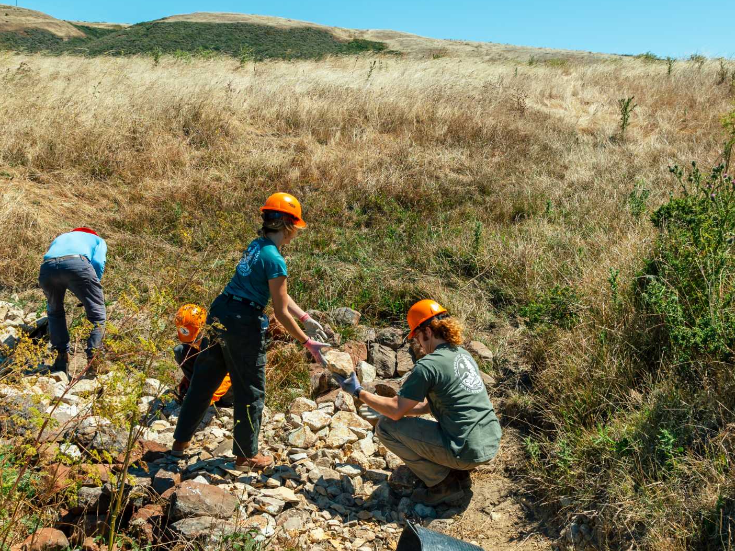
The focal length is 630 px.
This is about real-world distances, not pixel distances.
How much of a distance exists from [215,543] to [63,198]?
6480mm

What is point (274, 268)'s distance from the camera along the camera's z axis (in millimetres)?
3803

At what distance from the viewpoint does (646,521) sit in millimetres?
3127

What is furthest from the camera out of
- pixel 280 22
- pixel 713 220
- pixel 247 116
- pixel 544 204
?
pixel 280 22

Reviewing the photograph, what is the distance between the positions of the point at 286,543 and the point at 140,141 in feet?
24.7

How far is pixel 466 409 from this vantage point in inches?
151

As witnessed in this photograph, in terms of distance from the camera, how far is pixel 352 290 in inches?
254

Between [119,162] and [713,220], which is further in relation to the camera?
[119,162]

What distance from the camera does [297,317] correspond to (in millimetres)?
4184

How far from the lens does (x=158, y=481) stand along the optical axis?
373 centimetres

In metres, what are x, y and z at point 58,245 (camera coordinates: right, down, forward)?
(-2.38, -0.23, 5.14)

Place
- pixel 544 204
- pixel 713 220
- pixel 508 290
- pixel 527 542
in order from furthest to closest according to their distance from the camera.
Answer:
pixel 544 204
pixel 508 290
pixel 713 220
pixel 527 542

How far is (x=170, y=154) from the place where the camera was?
9.10 metres

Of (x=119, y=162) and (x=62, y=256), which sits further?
(x=119, y=162)

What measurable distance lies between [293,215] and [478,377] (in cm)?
153

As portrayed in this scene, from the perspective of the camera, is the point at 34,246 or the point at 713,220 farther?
the point at 34,246

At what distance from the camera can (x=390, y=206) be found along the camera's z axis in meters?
8.11

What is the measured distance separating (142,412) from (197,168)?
5.14 meters

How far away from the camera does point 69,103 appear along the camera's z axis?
1015 cm

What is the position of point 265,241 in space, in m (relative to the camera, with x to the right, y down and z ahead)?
(-0.62, -0.21, 3.94)

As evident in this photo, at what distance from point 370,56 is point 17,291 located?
13114mm

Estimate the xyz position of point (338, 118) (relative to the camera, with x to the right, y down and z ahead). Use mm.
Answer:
(-459, -2541, 10441)

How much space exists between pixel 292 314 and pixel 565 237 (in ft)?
11.5
